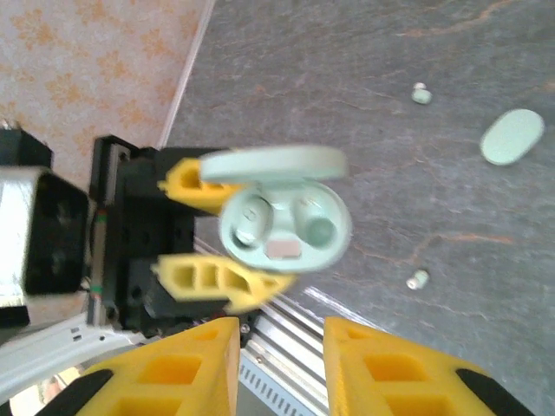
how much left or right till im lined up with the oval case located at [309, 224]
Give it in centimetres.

Right by 1.2 cm

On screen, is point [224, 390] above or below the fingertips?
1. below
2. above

1

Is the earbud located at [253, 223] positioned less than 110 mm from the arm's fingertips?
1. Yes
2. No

1

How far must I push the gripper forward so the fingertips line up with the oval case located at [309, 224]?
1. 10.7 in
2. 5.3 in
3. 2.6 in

3

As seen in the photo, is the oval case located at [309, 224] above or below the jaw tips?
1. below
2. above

2

